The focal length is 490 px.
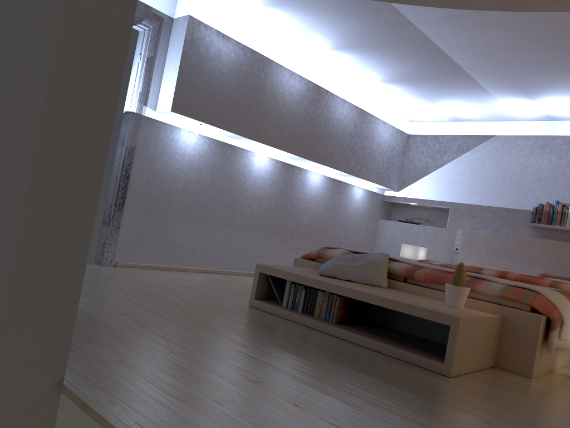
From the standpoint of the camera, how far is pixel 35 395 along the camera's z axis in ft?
4.85

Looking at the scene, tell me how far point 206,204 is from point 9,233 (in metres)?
3.38

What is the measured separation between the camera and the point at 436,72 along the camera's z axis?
4.93 meters

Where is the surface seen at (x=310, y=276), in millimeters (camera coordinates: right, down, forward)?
(172, 412, 3281)

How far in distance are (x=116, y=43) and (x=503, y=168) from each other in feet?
18.2

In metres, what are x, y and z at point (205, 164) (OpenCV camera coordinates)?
(-0.76, -0.48, 4.74)

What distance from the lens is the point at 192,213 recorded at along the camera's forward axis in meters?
4.69

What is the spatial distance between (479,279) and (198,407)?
2346 millimetres

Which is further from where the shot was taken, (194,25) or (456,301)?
(194,25)

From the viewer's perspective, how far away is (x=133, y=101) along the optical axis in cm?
413

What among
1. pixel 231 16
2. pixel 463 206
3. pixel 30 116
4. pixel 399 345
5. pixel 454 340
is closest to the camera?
pixel 30 116

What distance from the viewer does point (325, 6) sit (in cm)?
394

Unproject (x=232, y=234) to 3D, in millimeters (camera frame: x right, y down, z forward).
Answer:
(-538, 216, 5104)

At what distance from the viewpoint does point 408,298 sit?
2962 mm

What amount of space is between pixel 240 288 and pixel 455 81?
3034 millimetres

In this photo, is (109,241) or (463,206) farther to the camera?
(463,206)

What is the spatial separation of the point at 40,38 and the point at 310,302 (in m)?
2.24

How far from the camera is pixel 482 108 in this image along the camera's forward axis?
581 centimetres

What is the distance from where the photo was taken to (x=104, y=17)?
1.50m

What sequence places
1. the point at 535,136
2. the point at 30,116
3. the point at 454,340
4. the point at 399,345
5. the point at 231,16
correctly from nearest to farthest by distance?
1. the point at 30,116
2. the point at 454,340
3. the point at 399,345
4. the point at 231,16
5. the point at 535,136

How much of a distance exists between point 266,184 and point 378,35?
193 centimetres

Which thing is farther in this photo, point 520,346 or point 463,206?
point 463,206

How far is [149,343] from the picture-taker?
6.94ft
